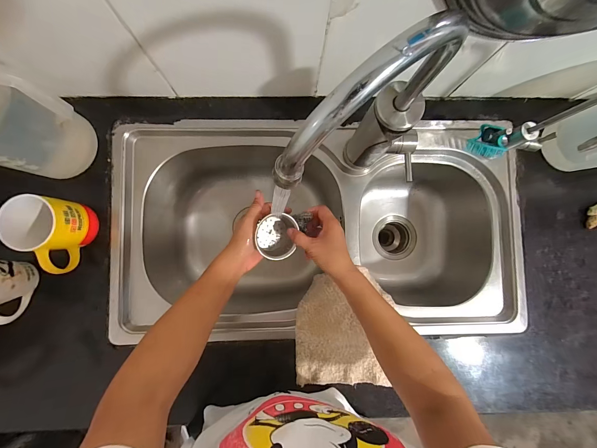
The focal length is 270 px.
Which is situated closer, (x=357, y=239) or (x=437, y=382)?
(x=437, y=382)

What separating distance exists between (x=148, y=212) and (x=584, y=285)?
83.3cm

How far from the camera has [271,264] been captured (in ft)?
2.241

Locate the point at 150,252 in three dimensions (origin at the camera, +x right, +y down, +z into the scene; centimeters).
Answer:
(-28.2, 5.5, 52.6)

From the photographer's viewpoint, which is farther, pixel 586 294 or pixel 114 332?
pixel 586 294

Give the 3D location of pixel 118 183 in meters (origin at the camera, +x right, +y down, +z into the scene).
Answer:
(-0.317, -0.071, 0.484)

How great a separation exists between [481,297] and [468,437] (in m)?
0.310

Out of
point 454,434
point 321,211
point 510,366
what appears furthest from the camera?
point 510,366

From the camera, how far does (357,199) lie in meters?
0.517

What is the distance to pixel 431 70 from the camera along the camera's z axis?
0.241m

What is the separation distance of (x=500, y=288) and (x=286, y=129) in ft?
1.653

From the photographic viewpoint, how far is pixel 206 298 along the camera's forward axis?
372 millimetres

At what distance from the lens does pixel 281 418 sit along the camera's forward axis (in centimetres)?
26.6

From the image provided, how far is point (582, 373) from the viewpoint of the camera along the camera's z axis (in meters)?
0.510

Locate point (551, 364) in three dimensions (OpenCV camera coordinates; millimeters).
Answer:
(467, 258, 507)

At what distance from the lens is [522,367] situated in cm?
50.7

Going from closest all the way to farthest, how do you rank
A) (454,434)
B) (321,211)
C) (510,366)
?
(454,434)
(321,211)
(510,366)

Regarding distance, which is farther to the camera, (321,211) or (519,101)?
(519,101)

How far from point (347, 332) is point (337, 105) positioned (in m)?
0.413

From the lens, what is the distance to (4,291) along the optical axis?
403 millimetres

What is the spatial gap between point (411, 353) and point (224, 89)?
50.4 cm

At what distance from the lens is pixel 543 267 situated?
0.508 metres

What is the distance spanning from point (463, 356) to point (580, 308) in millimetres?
247
